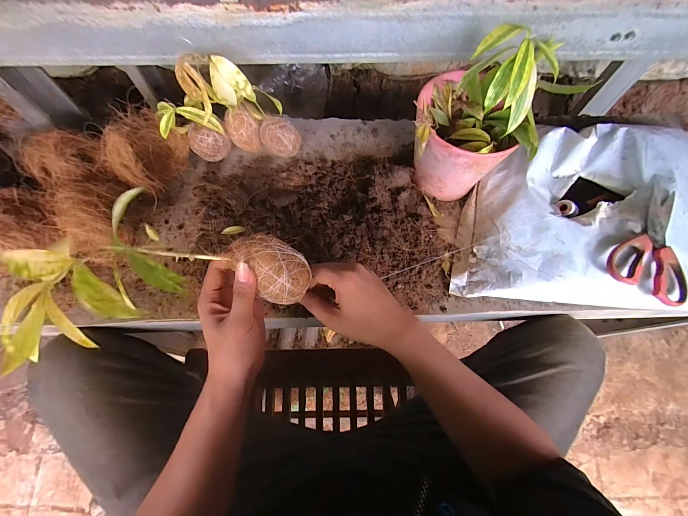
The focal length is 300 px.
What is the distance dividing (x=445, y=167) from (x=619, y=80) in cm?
69.0

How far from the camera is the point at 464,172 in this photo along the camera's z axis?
0.437 meters

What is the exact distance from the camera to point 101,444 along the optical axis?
38.0 centimetres

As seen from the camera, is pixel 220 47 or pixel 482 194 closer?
pixel 220 47

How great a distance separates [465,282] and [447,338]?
1.980ft

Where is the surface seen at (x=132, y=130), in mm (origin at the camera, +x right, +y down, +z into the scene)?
(-321, -193, 458)

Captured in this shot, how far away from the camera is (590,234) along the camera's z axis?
0.437 meters

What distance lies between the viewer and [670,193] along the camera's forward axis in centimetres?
45.7

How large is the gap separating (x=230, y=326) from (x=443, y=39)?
43.2cm

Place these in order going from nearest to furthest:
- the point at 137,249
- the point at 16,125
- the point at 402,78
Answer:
1. the point at 137,249
2. the point at 16,125
3. the point at 402,78

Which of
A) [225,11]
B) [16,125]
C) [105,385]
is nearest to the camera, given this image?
[225,11]

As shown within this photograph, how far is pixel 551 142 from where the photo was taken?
51.0cm

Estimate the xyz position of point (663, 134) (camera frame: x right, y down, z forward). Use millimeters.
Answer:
(537, -207, 510)

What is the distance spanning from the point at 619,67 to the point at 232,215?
974 mm

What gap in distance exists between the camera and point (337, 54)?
1.317 ft

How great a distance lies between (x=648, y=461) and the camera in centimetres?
92.0

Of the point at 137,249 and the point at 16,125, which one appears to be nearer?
the point at 137,249

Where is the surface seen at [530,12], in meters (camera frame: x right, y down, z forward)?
(0.222, -0.291, 0.361)

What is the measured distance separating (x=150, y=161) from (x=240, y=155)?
14.7 cm

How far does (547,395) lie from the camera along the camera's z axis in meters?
0.433

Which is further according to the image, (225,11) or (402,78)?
(402,78)

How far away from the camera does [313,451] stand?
0.447 meters

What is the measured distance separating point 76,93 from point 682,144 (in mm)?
1529
